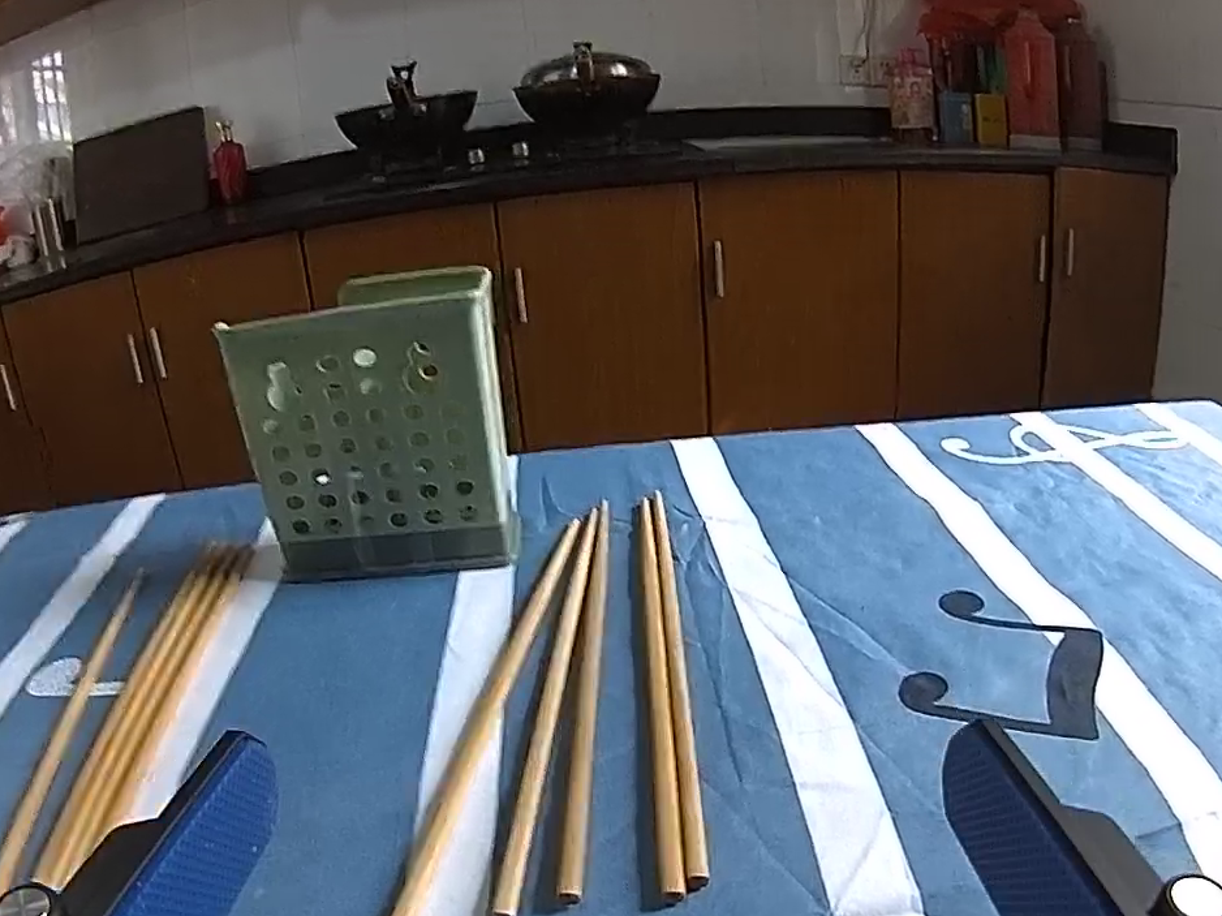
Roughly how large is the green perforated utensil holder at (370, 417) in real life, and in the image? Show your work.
True size ≈ 15.4 cm
Edges: (350, 282), (382, 572)
Size in the image = √((382 - 350)² + (572 - 282)²) = 292 px
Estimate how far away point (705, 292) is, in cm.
151.7
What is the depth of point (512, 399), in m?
1.576
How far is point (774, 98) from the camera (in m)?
1.866
